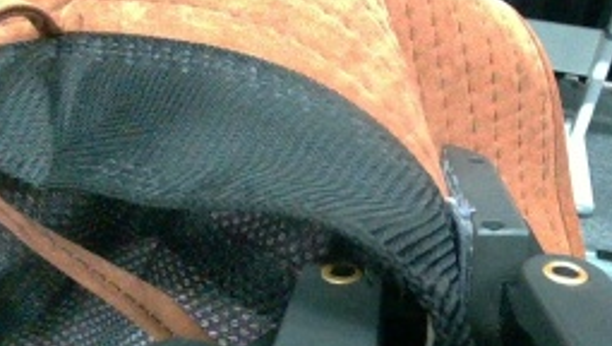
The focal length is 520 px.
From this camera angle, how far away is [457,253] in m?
0.08

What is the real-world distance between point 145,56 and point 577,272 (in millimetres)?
75

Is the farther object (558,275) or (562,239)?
(562,239)

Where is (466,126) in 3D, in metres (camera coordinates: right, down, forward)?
(0.046, -0.013, 0.144)

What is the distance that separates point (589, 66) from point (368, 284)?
169.8 cm

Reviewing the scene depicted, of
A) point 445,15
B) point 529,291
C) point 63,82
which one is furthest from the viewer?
point 445,15

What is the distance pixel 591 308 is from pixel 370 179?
3.4 centimetres

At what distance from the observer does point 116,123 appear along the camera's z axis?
3.39 inches

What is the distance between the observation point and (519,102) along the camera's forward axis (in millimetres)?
144

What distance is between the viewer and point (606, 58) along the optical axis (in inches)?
56.09

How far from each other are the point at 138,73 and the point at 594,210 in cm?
154.8

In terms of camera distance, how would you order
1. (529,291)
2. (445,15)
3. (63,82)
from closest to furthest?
(529,291), (63,82), (445,15)

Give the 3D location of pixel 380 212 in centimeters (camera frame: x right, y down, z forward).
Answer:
(1.1, 0.6, 7.4)

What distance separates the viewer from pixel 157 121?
0.278 feet

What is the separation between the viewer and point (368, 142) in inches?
3.15

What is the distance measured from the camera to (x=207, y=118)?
8.3 cm

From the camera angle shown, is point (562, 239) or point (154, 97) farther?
point (562, 239)

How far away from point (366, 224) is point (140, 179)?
34 millimetres

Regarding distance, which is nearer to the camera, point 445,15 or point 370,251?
point 370,251

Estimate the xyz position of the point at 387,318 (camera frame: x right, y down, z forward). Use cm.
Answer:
(1.2, 2.1, 7.5)

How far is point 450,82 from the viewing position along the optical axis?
0.14 m

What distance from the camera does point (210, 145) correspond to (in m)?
0.08

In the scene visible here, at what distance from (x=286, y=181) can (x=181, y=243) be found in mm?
38
